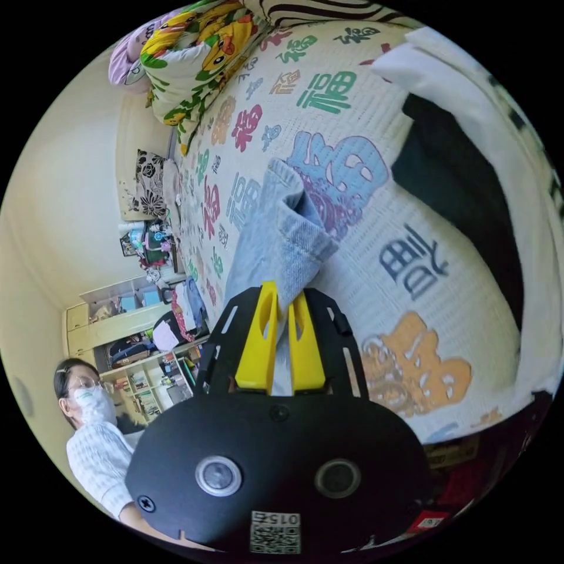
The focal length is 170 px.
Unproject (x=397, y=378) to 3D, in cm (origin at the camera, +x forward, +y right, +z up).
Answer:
(16.3, 14.7, -11.8)

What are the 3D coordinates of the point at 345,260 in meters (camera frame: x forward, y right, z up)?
(0.187, 0.074, 0.031)

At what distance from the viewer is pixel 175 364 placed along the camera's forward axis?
1.951 metres

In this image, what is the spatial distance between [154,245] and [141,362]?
1.588 m

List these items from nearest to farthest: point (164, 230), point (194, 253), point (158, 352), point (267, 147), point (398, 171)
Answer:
point (398, 171)
point (267, 147)
point (194, 253)
point (164, 230)
point (158, 352)

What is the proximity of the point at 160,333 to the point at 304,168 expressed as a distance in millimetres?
2071

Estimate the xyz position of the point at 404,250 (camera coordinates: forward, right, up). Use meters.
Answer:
(0.135, 0.119, 0.036)

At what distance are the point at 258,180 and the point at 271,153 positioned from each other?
5.5 centimetres

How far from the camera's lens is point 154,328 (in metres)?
1.582

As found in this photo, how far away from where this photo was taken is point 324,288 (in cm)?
22.3

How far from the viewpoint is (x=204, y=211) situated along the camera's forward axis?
0.531 m

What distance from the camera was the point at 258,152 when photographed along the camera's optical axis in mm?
249

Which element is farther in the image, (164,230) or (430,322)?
(164,230)

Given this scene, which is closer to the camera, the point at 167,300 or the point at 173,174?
the point at 173,174

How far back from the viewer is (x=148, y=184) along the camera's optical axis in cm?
91.6

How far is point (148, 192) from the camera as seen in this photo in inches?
38.23

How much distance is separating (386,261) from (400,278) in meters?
0.023

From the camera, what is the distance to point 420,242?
0.122m

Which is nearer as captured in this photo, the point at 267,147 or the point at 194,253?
the point at 267,147

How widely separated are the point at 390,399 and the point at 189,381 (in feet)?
8.357

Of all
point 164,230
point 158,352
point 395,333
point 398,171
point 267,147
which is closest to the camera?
point 398,171

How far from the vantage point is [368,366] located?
0.192m

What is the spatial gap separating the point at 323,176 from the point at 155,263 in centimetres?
213.5
